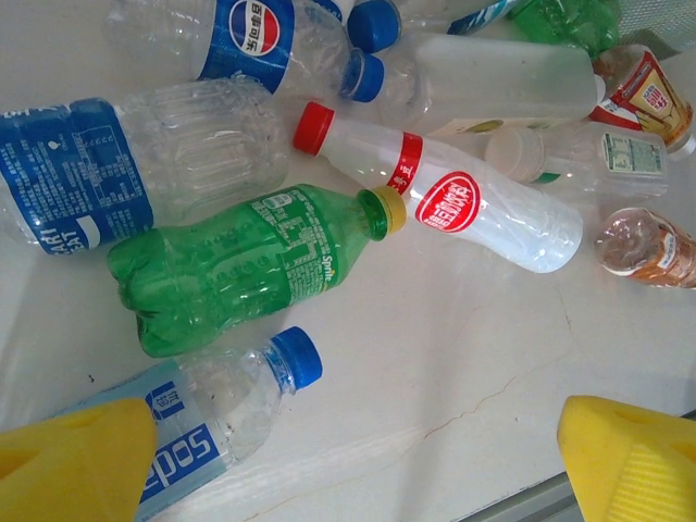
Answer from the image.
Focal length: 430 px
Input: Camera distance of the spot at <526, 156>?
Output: 30.7 centimetres
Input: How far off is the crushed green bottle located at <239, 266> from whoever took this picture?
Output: 19.8 centimetres
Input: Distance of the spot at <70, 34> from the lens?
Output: 22.8 centimetres
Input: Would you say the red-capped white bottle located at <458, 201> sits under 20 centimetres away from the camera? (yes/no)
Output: no
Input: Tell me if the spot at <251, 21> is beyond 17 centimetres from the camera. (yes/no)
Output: yes
